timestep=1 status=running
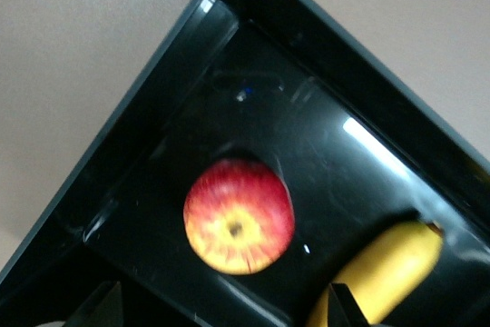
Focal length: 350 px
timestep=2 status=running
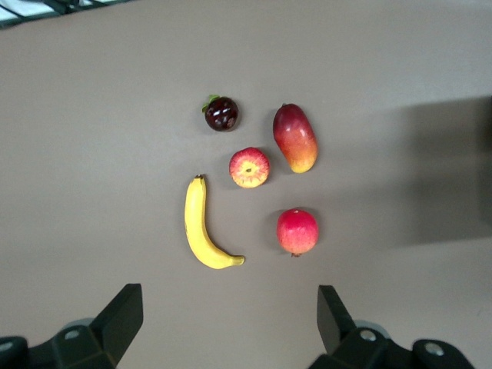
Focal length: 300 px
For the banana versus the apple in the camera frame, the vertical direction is down.
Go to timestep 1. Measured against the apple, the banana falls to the right in the image.
